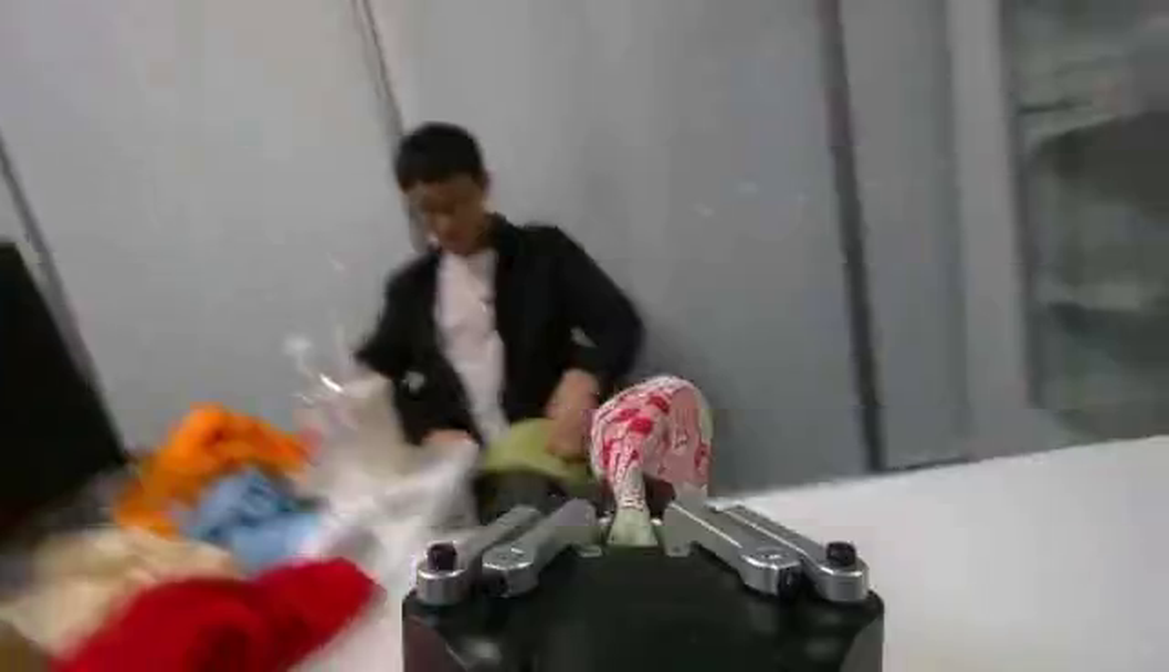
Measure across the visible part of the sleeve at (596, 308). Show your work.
Real size ≈ 11.5 cm
Edges: (570, 312), (631, 303)
Apparent size = √((631 − 570)² + (312 − 303)²) = 62 px
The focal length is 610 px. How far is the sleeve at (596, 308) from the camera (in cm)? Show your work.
Distance = focal length × real size / apparent size = 610 × 11.5 / 62 = 113.1 cm
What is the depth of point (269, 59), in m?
1.689
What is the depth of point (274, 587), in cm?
51.9
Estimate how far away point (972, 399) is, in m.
1.779
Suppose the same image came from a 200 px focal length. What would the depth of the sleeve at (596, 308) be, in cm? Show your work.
Distance = focal length × real size / apparent size = 200 × 11.5 / 62 = 37.1 cm
